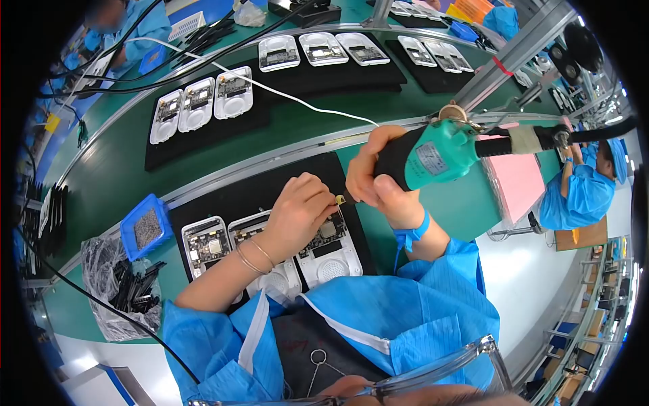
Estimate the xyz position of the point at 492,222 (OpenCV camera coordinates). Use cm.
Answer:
(45.3, 2.1, 45.0)

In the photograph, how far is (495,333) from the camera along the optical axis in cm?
16.0

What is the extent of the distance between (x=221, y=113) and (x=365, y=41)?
1.379 feet

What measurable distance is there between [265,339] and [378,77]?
0.540 m

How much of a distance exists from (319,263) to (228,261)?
153mm

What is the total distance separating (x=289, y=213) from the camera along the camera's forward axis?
0.844ft

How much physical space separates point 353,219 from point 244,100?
1.159ft

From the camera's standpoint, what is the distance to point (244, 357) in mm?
153

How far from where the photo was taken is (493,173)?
0.432m

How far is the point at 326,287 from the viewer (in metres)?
0.274

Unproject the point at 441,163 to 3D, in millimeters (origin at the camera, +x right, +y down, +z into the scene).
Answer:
(74, -34, 121)

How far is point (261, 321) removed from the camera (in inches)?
7.66

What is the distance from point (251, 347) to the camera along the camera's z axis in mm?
167

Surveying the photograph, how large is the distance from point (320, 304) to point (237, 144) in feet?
1.175

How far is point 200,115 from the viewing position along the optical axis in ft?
1.234

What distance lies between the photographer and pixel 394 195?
165 millimetres

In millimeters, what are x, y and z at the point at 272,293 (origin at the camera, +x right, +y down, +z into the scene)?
(-84, 114, 280)
